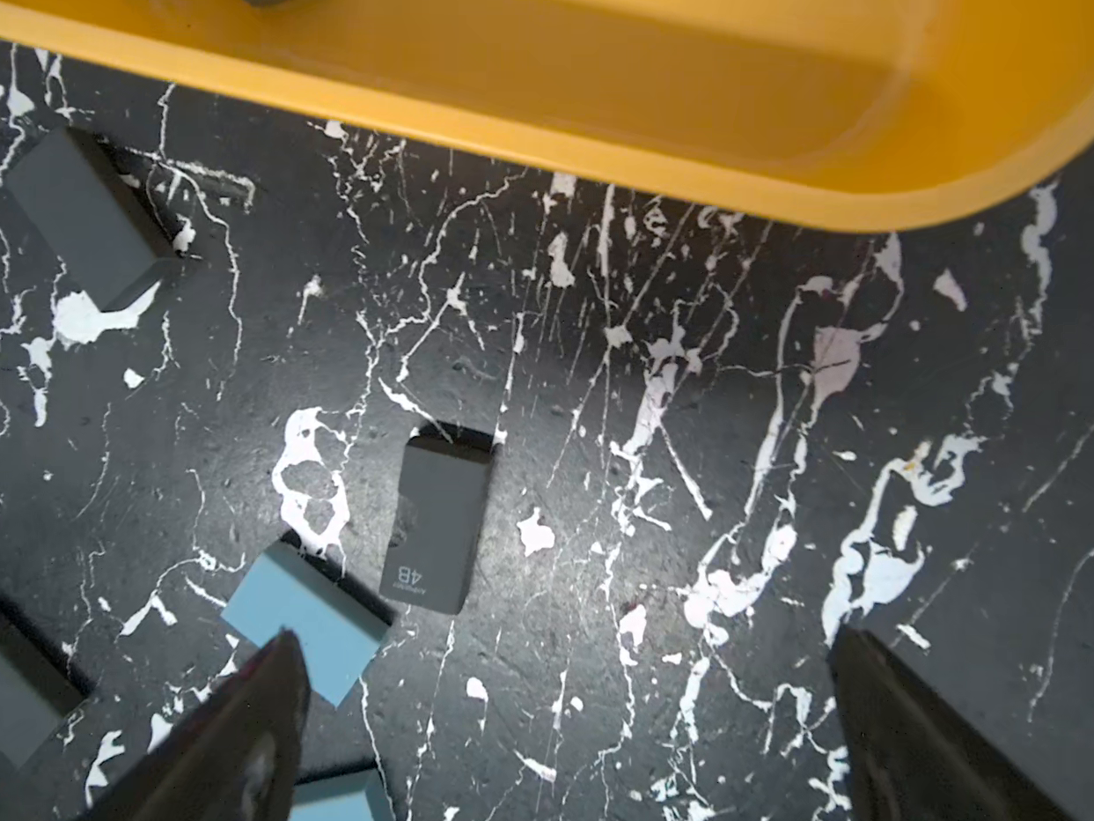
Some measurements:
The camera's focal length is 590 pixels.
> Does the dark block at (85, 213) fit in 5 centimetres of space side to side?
Yes
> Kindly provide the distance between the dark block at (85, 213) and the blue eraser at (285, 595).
The dark block at (85, 213) and the blue eraser at (285, 595) are 11.6 centimetres apart.
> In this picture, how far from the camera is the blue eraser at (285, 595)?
From the lens, the blue eraser at (285, 595) is about 17.4 centimetres away.
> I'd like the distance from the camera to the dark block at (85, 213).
The dark block at (85, 213) lies at roughly 16.7 centimetres from the camera.
